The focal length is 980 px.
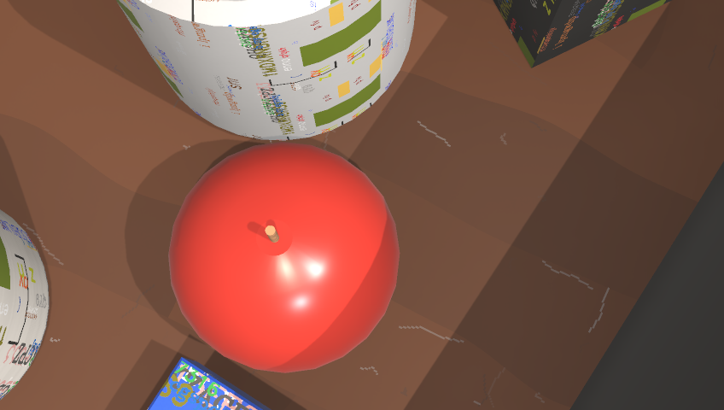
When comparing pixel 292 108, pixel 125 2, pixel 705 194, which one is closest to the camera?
pixel 125 2

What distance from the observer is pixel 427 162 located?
0.319 meters

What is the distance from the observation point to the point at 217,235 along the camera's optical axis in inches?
10.05

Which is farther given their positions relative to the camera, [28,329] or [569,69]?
[569,69]

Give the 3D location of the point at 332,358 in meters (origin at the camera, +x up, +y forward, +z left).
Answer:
(-0.042, 0.271, 0.008)

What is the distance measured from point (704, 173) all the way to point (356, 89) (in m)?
0.118

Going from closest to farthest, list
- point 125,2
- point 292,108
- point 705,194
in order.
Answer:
point 125,2
point 292,108
point 705,194

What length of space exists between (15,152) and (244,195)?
0.106m

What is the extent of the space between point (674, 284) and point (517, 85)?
8.8cm

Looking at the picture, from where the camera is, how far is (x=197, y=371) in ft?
0.911

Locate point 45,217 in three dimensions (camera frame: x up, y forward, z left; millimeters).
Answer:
(-4, 316, 102)

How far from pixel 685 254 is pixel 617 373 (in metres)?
0.042

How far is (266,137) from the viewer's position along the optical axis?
313 mm

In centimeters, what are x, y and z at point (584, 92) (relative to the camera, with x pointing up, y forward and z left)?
(3.7, 32.3, -7.3)

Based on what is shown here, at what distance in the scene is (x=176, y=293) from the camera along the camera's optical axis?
0.889 feet

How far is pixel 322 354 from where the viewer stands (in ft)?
0.869

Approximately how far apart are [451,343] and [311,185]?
0.260 feet

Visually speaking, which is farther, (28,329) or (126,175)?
(126,175)

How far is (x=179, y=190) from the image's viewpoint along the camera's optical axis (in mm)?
318

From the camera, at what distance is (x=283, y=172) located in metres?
0.260

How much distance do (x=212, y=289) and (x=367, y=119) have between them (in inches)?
3.66

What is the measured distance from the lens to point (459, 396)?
0.993 ft

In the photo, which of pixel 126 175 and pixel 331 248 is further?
pixel 126 175
